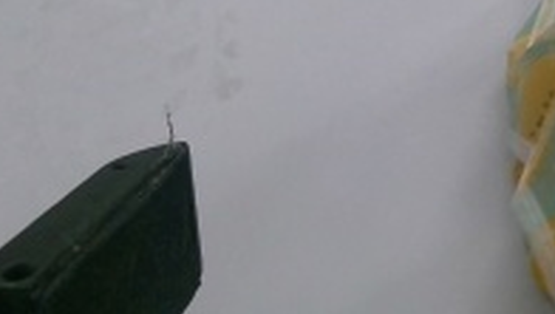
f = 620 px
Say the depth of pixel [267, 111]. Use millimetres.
Approx. 251mm.
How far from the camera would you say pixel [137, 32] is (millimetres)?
Approx. 299mm.
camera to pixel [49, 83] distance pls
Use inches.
Approx. 11.5in.
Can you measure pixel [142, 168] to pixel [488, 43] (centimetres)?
Approx. 19.3cm.
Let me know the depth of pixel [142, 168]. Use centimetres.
Approx. 9.0cm.
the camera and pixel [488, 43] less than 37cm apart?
Yes.
